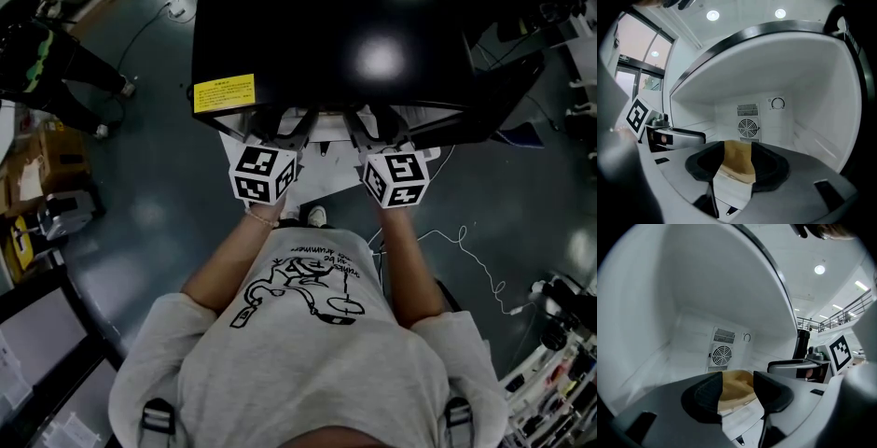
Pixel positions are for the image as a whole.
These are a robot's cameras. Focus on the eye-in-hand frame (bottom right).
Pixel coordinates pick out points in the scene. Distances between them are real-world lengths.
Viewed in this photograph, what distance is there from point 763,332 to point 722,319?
0.19 metres

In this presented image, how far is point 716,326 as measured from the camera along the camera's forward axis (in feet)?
0.78

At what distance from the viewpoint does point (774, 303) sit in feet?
0.28

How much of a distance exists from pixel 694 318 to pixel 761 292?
0.20 meters

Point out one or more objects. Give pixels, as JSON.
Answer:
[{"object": "container", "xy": [735, 392]}, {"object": "fridge", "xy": [704, 302]}]

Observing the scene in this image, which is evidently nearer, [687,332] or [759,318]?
[759,318]

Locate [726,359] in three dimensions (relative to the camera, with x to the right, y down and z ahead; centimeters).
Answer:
(-4.5, 9.7, 26.7)

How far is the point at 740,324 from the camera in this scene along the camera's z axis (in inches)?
10.23

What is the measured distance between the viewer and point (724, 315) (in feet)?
0.64

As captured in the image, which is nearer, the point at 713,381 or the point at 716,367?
the point at 713,381

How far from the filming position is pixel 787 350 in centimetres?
23.4

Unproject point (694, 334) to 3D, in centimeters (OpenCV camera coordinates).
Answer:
(-13.2, -0.7, 19.3)

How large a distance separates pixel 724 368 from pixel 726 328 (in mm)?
174

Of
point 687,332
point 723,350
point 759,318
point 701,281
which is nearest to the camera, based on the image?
point 701,281

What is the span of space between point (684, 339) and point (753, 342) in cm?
30.7

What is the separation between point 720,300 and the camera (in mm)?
114

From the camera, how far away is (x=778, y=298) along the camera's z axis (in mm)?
73

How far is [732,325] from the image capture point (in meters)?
0.27
